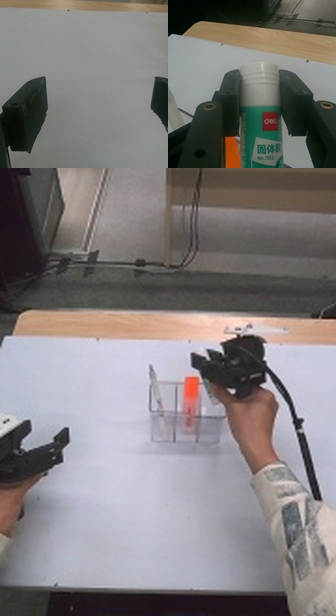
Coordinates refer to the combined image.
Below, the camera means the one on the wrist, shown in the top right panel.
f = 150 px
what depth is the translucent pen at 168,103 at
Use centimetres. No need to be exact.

13 cm.

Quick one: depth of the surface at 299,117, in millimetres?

77 mm.

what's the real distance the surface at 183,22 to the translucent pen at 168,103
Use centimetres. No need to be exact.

106 cm.

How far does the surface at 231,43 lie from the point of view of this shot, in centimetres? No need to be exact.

39 cm.

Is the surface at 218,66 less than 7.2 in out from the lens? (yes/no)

No.

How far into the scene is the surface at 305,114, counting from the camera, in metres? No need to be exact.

0.08 m.

